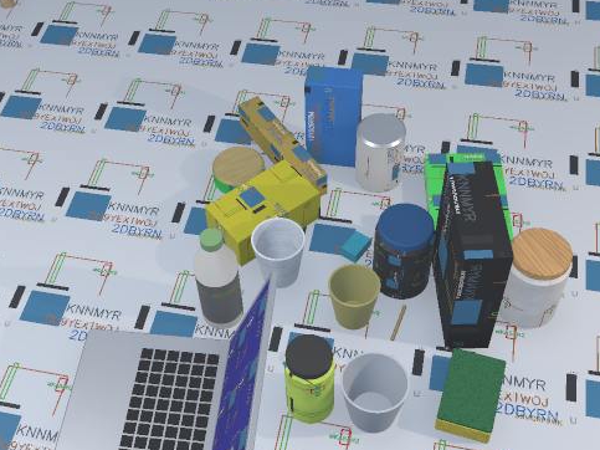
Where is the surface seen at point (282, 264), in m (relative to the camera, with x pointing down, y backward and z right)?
(0.055, -1.257, -0.025)

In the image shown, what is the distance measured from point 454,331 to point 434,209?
0.747ft

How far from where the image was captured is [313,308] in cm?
129.8

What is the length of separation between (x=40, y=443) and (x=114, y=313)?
0.718 feet

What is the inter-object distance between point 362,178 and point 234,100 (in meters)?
0.301

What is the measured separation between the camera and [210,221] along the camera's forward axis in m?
1.357

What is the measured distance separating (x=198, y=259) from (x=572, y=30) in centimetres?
87.9

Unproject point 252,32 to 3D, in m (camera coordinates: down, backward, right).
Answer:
(-0.362, -1.681, -0.089)

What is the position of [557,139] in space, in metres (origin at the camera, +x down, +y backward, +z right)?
(-0.139, -1.491, 0.417)

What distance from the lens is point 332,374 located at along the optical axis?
3.644 ft

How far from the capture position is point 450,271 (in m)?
1.186

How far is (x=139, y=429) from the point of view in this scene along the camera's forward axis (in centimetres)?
117.0

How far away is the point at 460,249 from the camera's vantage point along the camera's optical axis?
1.108m

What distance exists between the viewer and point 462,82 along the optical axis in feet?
5.184

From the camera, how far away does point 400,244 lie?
1.204m

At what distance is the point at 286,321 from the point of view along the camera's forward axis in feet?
4.218
